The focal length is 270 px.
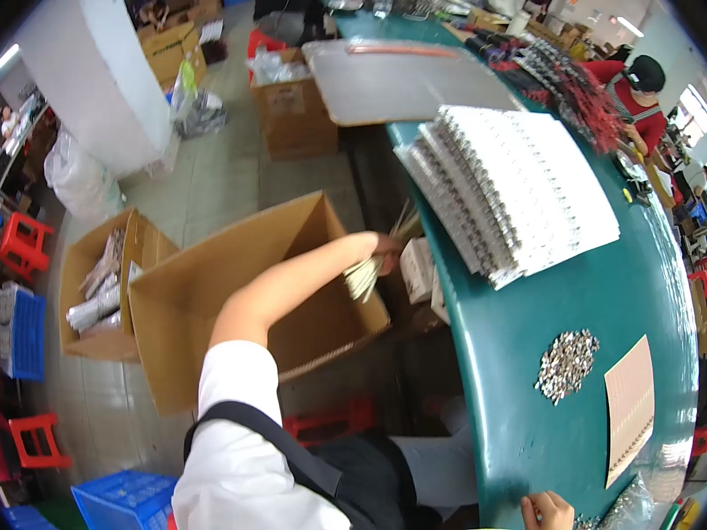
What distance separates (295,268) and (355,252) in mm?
113

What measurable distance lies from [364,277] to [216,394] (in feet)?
0.999

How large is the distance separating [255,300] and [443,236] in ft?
0.890

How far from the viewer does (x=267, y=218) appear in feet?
2.069

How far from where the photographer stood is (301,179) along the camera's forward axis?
1290 millimetres

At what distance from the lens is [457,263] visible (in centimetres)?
36.5

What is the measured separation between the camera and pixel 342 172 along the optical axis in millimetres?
1292

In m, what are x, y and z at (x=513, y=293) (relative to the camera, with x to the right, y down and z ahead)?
(0.233, 0.037, 0.348)

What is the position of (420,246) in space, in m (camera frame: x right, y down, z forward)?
(0.103, -0.029, 0.415)

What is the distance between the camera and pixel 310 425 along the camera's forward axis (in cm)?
80.7

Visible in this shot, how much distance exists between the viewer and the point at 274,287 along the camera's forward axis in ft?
1.116

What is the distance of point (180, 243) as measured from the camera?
1.120m

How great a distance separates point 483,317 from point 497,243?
10.4cm

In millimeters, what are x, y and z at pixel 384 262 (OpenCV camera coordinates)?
(56, -5, 491)

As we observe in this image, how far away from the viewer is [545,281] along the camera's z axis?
1.167ft

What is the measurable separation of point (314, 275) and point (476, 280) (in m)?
0.231

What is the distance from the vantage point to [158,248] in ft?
2.543
